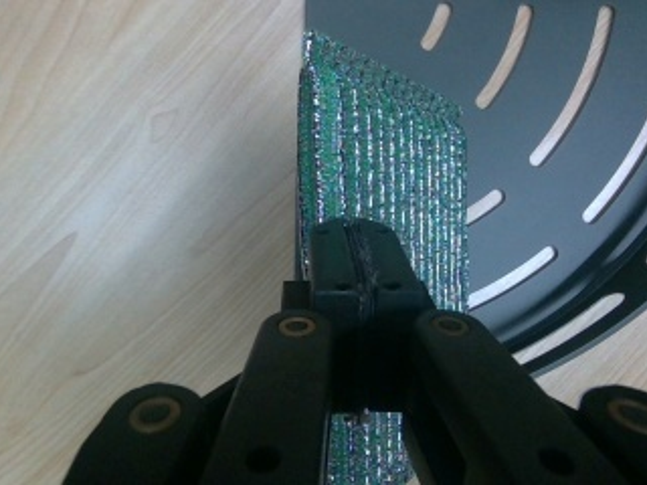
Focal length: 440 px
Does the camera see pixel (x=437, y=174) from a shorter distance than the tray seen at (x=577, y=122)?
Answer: yes
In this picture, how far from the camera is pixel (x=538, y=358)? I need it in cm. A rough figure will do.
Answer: 20
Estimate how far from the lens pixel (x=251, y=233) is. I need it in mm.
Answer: 227
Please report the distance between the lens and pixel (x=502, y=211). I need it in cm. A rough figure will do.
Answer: 23
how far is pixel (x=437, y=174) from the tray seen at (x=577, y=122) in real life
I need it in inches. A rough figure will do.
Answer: 4
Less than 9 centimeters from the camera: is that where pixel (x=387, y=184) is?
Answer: no
